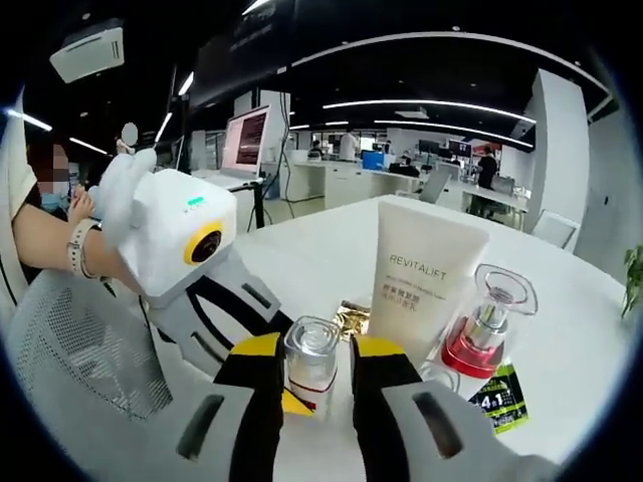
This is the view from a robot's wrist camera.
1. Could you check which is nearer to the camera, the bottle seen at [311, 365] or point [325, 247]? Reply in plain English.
Of the bottle seen at [311, 365] and point [325, 247], the lower depth value goes to the bottle seen at [311, 365].
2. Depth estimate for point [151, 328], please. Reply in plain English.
In this image, the depth of point [151, 328] is roughly 22.4 centimetres.
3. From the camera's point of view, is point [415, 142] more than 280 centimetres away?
yes
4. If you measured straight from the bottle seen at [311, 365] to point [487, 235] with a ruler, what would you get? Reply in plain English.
The Euclidean distance from the bottle seen at [311, 365] to point [487, 235] measures 11.1 centimetres.
